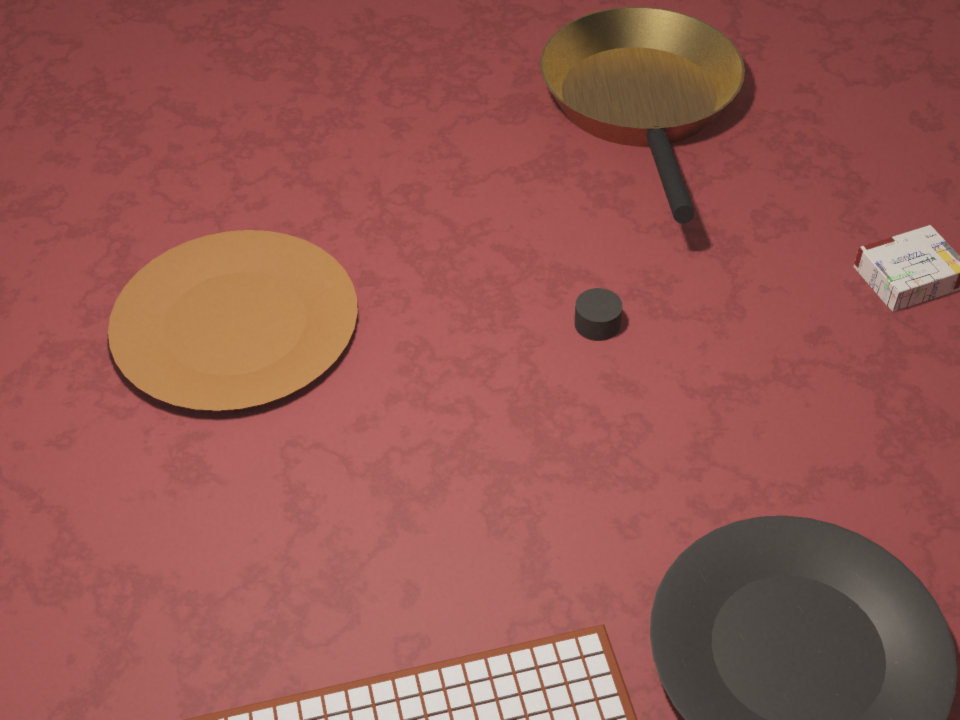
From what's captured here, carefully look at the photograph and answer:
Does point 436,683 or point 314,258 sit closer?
point 436,683

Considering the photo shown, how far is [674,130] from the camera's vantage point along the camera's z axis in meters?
1.451

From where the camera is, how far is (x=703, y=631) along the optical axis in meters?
1.064

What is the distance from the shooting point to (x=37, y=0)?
170.4 cm

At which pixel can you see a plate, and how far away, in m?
(232,320), 1.308 m

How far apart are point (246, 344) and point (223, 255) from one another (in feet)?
0.418

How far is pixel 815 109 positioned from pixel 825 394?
44.5 centimetres

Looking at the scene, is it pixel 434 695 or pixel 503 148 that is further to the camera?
pixel 503 148

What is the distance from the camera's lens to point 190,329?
1.301 metres

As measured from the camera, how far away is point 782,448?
1.196 metres

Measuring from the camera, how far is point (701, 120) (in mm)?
1452

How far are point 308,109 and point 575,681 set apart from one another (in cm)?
80.8

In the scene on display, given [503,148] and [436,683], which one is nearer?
[436,683]

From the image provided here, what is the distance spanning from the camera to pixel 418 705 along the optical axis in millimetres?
1012

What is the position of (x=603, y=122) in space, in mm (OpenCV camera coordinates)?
(139, -266, 1446)

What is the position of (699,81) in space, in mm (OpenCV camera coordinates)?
(266, -337, 1561)

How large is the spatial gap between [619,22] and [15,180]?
745mm

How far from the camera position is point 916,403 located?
1.229 metres
